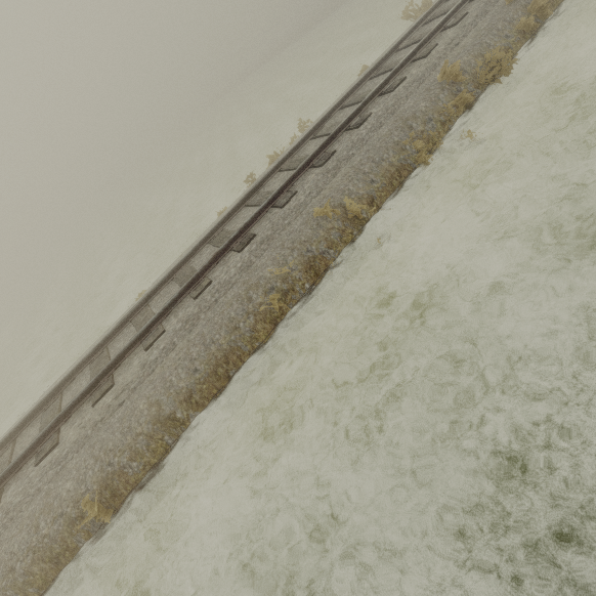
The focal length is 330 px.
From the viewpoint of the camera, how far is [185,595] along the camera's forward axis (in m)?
4.19

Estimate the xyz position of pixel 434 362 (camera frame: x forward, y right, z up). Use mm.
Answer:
(4445, 1832, -866)

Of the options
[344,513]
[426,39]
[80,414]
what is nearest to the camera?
[344,513]

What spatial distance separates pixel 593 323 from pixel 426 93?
619cm

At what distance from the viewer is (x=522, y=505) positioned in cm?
304

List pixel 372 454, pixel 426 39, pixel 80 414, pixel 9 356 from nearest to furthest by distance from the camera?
pixel 372 454 < pixel 80 414 < pixel 426 39 < pixel 9 356

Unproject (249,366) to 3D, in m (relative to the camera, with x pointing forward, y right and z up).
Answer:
(5.76, -0.87, -1.21)

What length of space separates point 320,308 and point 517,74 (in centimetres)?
698

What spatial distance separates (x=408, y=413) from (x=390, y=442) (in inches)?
17.1

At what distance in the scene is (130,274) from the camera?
16815mm

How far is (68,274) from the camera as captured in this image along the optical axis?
2751cm

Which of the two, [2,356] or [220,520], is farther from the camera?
[2,356]

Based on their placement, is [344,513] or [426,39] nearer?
[344,513]

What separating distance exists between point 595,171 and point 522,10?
575 centimetres

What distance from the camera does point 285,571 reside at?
12.3 ft

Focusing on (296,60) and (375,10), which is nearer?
(375,10)

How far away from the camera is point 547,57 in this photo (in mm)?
7652

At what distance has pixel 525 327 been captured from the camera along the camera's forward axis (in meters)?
4.10

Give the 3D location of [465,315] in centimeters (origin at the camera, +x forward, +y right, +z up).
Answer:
(465, 234, -26)

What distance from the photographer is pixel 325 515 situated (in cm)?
391

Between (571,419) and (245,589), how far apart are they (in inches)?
161

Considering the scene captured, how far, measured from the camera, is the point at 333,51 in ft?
79.3
